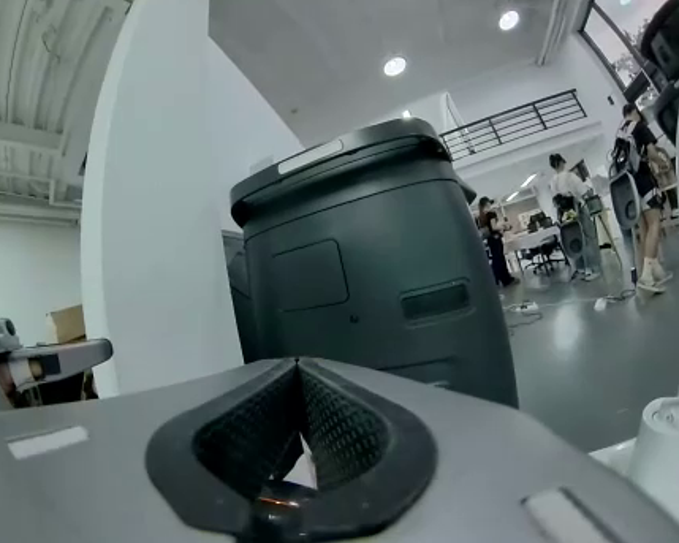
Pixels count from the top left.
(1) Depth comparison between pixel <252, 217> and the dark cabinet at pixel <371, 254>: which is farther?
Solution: Pixel <252, 217>
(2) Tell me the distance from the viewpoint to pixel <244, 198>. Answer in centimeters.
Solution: 47.2 cm
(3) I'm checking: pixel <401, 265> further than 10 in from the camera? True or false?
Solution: True
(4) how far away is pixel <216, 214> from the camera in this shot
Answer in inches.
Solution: 18.1 in
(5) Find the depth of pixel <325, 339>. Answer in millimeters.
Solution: 466 mm
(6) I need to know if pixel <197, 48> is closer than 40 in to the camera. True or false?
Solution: True
